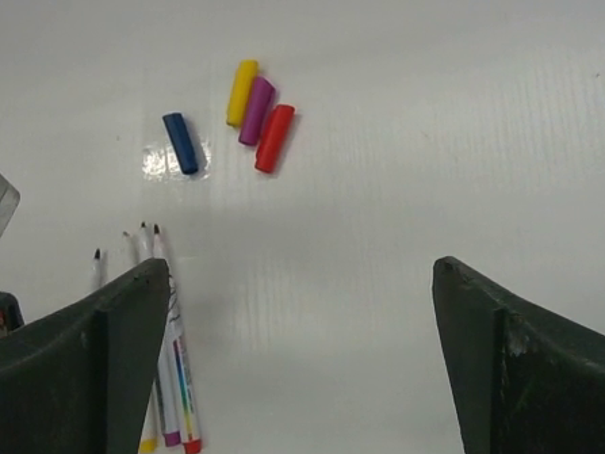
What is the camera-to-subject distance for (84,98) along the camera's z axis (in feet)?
1.19

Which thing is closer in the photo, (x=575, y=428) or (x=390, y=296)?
(x=575, y=428)

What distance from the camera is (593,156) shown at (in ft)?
0.91

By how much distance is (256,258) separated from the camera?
0.32m

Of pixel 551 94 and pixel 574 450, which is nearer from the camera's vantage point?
pixel 574 450

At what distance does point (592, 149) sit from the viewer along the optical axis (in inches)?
11.00

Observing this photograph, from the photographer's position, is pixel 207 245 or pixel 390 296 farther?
pixel 207 245

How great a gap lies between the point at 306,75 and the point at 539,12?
13.8 centimetres

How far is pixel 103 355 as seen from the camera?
3.97 inches

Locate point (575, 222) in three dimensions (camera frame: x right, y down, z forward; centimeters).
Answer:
(14.3, -0.2, 27.6)

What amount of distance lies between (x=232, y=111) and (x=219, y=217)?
6.5cm

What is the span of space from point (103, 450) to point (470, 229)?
231mm

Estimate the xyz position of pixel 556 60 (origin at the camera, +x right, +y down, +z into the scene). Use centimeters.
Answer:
(14.1, -9.2, 29.0)

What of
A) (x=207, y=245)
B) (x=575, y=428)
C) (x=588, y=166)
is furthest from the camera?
(x=207, y=245)

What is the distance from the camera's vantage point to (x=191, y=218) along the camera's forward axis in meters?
0.33

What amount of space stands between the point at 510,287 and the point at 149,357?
209 millimetres

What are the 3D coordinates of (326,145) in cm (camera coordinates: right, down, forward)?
(1.4, -4.8, 31.5)

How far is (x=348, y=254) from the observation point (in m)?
0.30

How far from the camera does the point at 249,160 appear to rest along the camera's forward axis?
325mm

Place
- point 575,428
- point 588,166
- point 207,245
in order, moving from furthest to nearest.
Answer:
point 207,245
point 588,166
point 575,428

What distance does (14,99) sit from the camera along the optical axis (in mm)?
376

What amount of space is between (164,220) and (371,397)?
0.534 feet

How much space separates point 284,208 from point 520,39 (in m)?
0.17
